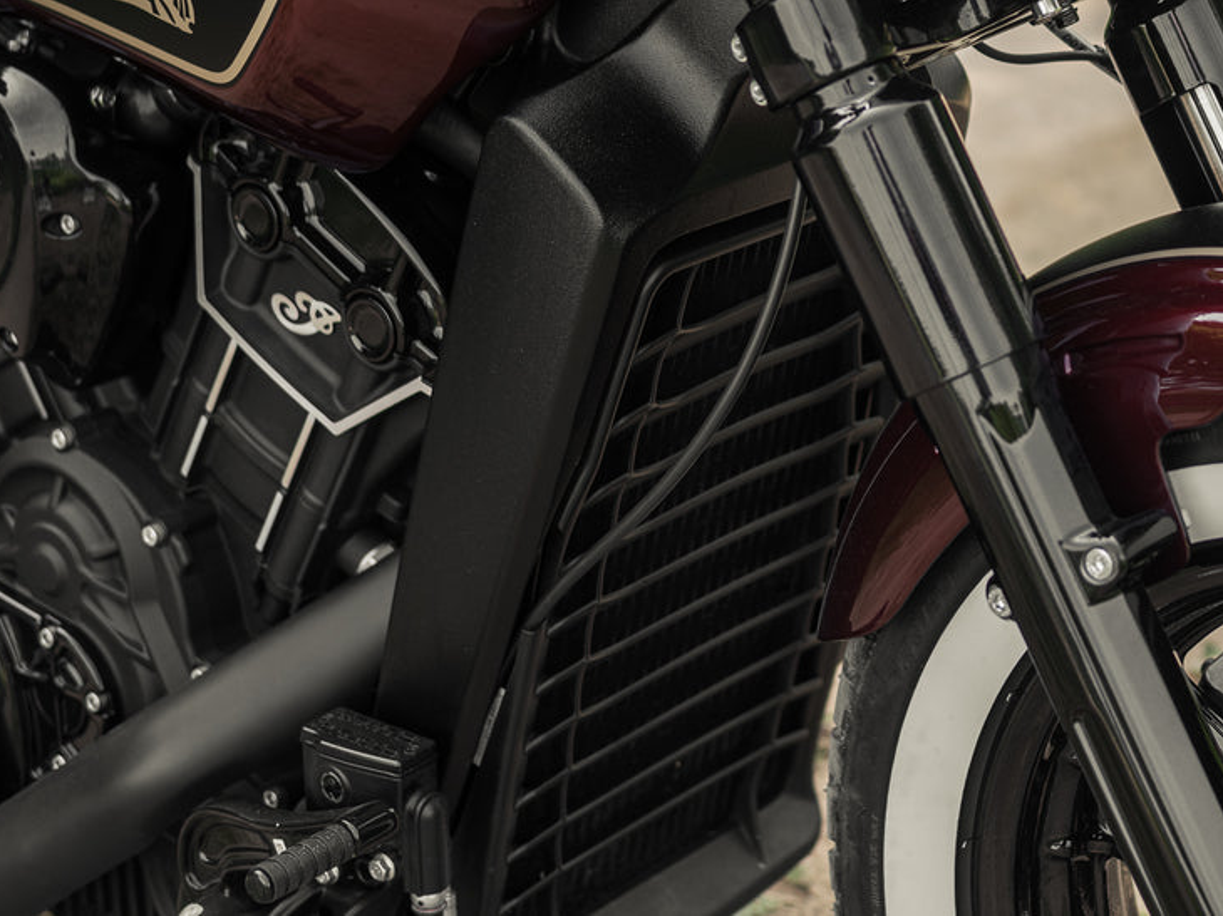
distance from the engine cover seen at [25, 211] to the black side panel seen at [553, 334] is roughly 1 foot
